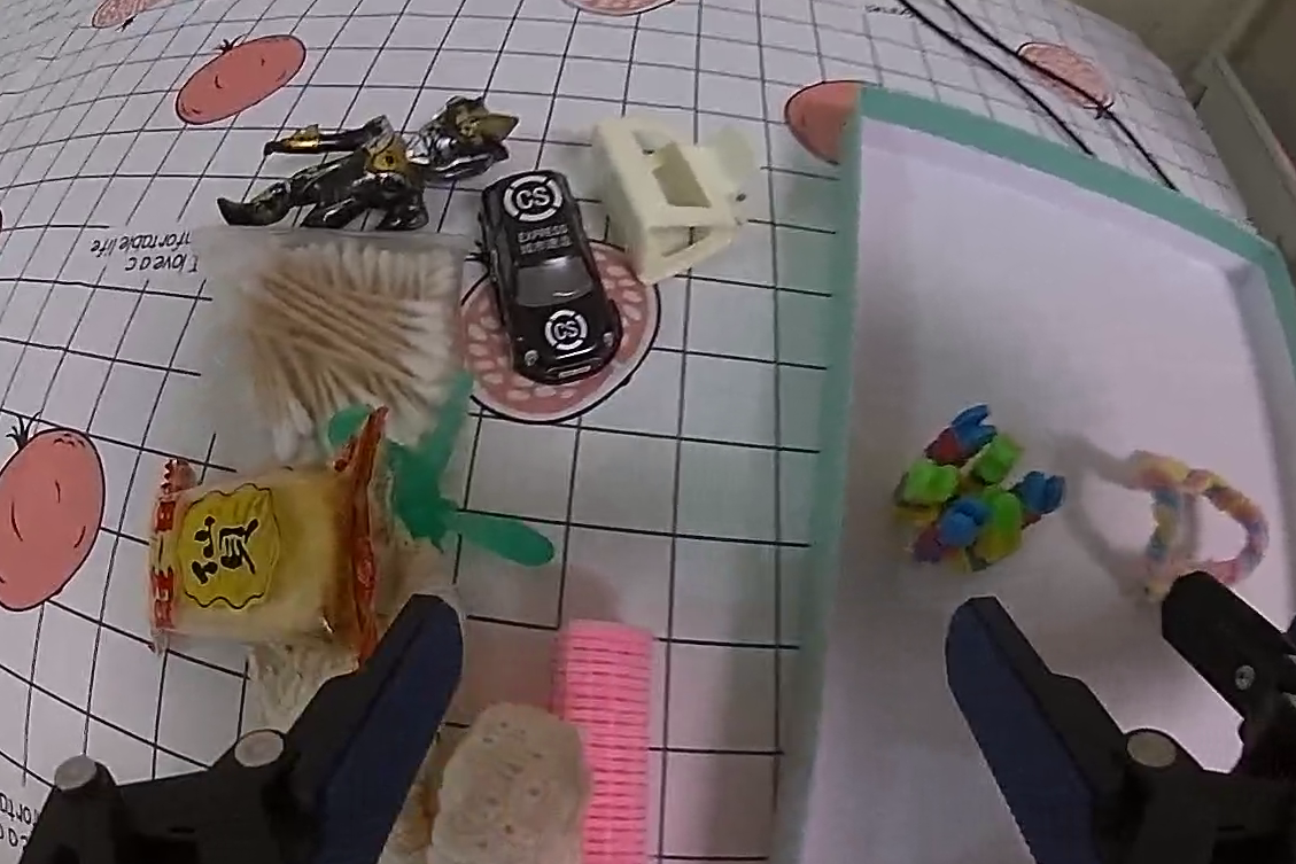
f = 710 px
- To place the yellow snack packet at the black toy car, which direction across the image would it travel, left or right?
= right
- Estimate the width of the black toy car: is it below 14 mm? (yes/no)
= no
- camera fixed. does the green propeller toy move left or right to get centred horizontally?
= right
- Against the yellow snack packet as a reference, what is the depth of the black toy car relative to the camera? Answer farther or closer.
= farther
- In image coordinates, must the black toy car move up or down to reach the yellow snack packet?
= down
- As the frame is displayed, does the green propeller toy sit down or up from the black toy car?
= down
